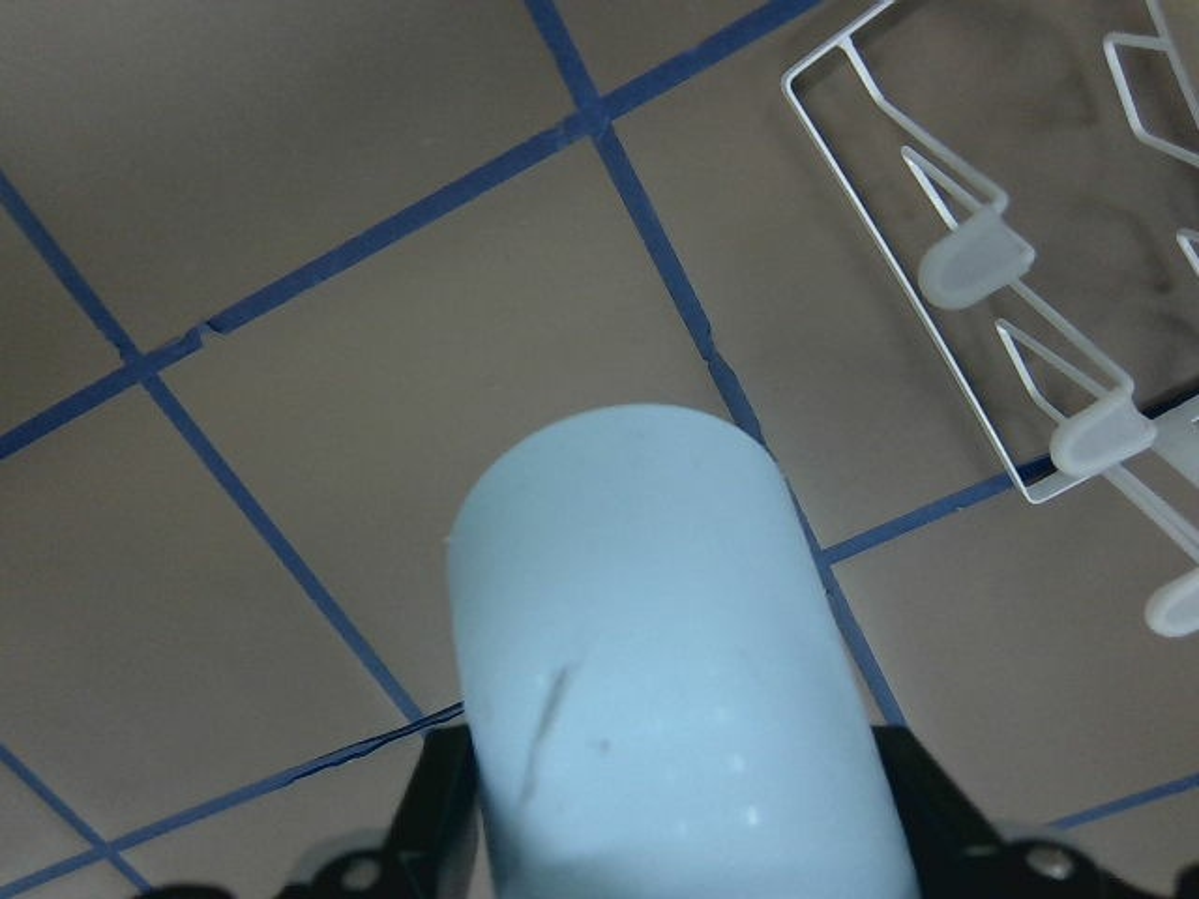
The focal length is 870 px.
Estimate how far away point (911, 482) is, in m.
0.419
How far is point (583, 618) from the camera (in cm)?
12.3
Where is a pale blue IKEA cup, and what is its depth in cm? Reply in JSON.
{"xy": [658, 658], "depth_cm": 11.8}
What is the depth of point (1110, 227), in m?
0.362
